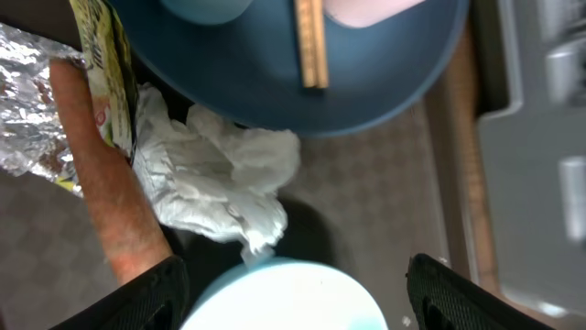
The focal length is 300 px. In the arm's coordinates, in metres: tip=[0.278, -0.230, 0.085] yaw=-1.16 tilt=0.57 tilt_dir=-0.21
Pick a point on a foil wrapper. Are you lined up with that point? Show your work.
Foil wrapper: at (35, 152)
Spot straight below the gripper: (256, 235)
Offset right in the picture ≈ -0.099 m
Offset up in the picture ≈ 0.039 m
Picture right, in the arm's axes = (cos(yaw), sin(yaw)) = (cos(-1.16), sin(-1.16)) = (0.399, -0.917)
Picture up, in the arm's axes = (-sin(yaw), cos(yaw)) = (0.917, 0.399)
Move = offset right × picture right + offset up × picture up = -0.099 × (0.399, -0.917) + 0.039 × (0.917, 0.399) = (-0.004, 0.106) m
Target = tip + move = (0.278, -0.230) + (-0.004, 0.106) = (0.274, -0.124) m
Distance to move = √((-0.004)² + 0.106²) = 0.106 m
Lined up (within 0.02 m)? 0.106 ≥ 0.02, so no
